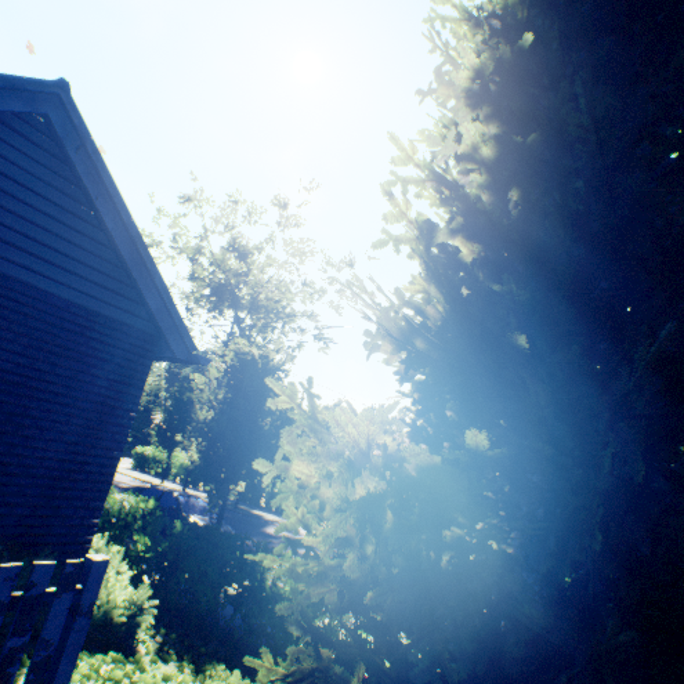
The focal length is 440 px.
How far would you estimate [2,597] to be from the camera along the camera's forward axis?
2.88m

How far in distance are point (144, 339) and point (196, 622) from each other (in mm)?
5861

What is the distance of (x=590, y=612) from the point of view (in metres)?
4.28

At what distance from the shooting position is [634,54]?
18.2 ft

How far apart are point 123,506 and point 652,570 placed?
11426mm

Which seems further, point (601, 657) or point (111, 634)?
point (111, 634)

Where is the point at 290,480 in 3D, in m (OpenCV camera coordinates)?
(-0.71, 1.99, 6.34)

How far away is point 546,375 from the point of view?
13.8ft

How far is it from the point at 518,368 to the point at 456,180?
4443 mm

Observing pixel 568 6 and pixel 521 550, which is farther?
pixel 568 6

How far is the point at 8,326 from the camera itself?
543 cm

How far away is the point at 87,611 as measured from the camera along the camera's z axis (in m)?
3.32

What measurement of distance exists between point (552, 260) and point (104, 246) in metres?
5.83

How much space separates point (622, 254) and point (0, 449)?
7.03 meters

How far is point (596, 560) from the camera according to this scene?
3643mm

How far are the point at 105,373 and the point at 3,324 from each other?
137 cm

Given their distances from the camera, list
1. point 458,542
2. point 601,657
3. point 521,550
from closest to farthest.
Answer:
point 601,657 < point 458,542 < point 521,550

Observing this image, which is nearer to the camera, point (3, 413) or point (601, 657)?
point (601, 657)

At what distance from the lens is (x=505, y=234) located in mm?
4614

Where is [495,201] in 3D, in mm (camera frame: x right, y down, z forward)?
(1505, -1368, 4271)

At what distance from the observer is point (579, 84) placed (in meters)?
3.48

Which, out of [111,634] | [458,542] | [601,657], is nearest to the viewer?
[601,657]

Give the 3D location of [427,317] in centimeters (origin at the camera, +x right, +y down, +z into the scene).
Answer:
(105, -30, 530)
